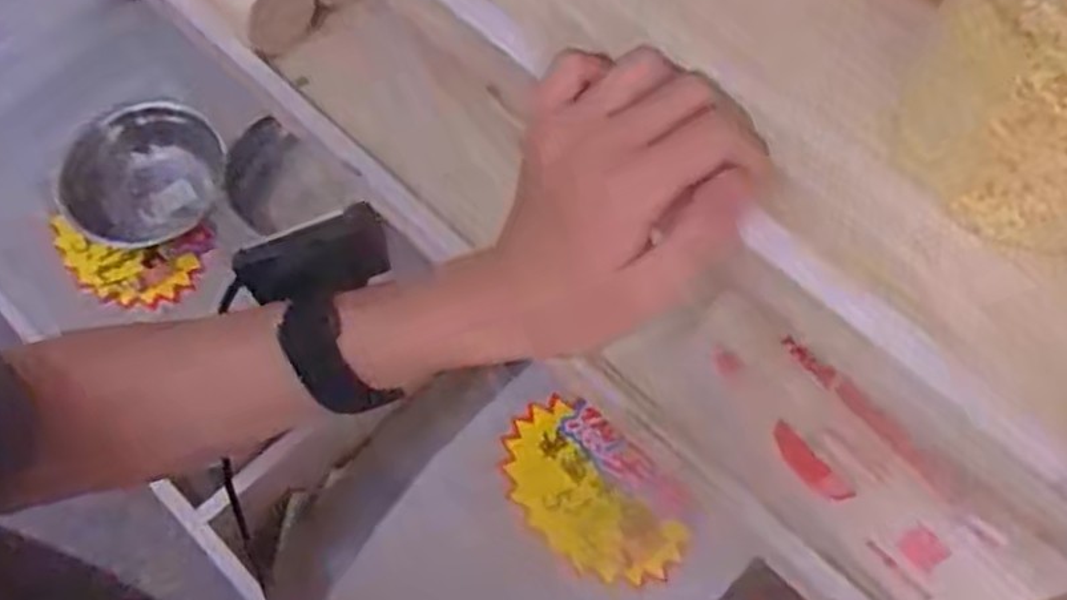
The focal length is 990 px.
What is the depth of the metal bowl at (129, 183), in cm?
82.5
